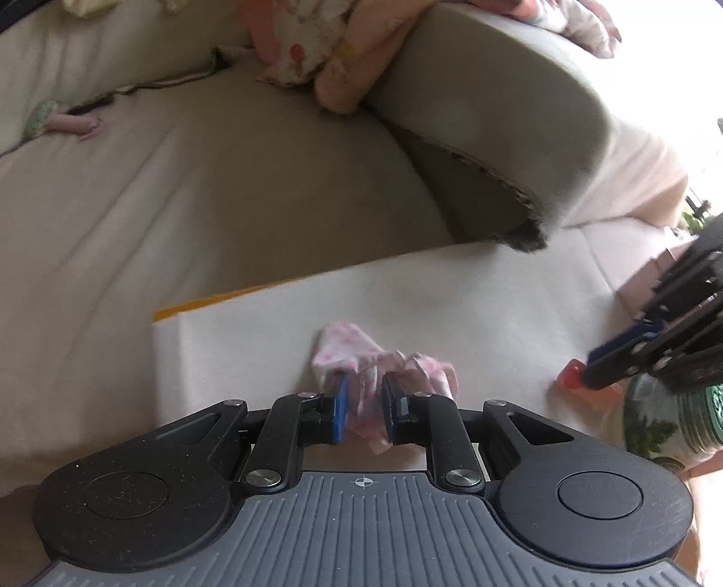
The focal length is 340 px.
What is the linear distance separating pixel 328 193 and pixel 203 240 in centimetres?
13.3

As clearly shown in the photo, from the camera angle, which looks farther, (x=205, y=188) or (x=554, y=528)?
(x=205, y=188)

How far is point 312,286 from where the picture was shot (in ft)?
0.643

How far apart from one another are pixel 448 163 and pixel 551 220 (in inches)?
6.74

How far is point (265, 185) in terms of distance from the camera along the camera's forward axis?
1.071ft

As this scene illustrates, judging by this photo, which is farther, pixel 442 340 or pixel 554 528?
pixel 442 340

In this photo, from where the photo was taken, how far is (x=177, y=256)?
0.893ft

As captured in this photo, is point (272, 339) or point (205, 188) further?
point (205, 188)

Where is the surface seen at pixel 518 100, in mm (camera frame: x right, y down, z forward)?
(123, -156, 211)

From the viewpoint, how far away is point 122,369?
22.5cm

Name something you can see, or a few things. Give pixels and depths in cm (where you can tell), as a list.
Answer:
- green patterned jar (673,420)
- small crumpled pink-and-white cloth (384,361): 14.4 cm
- grey cushion (497,104): 23.3 cm
- pink patterned cloth (312,50): 35.3 cm
- small doll-like toy (59,122)
- white folded sheet (452,294): 20.8 cm

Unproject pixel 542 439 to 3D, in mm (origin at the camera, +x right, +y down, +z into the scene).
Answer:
(47, 36, 73)

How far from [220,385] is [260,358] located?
0.027 m

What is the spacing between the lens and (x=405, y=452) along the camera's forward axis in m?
0.144

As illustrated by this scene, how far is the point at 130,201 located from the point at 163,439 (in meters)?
0.334

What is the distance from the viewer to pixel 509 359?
192 mm

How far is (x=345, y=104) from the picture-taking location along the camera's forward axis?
38.8 cm

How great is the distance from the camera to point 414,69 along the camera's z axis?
318mm
